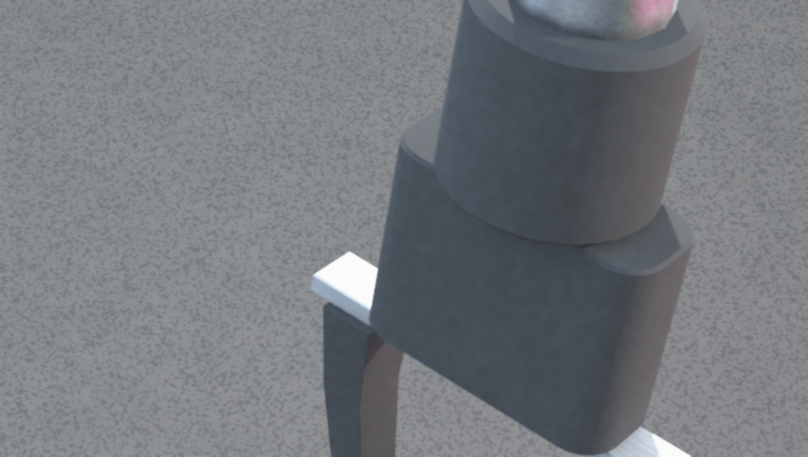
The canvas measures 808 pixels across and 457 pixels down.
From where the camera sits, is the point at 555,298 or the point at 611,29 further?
the point at 555,298

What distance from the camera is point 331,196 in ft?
8.191

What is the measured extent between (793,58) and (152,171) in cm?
76.4

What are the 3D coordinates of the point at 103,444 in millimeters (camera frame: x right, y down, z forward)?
(-284, 204, 2199)

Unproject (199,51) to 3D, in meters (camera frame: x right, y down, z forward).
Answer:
(-0.237, -0.205, 2.699)

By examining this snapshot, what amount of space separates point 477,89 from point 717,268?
6.263 ft

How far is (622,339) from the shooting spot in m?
0.558

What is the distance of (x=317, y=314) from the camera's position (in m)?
2.348

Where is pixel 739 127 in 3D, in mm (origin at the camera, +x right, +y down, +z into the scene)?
(377, -114, 2609)

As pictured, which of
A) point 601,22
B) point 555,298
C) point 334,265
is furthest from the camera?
point 334,265

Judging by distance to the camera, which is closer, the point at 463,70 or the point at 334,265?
the point at 463,70

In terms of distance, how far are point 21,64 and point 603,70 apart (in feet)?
7.264

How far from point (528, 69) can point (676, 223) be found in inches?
2.64

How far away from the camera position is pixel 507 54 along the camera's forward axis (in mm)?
523

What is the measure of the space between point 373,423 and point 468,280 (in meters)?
0.080

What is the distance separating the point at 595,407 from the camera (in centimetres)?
57.1

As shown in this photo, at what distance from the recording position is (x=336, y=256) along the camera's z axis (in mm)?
2419

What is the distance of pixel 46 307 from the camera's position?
7.705 feet

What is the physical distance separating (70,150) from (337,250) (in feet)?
1.111

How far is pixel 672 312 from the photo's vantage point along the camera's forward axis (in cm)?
57.1

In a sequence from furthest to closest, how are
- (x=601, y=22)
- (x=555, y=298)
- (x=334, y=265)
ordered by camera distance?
(x=334, y=265) > (x=555, y=298) > (x=601, y=22)

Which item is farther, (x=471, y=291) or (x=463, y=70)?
(x=471, y=291)

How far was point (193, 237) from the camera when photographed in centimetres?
243.8
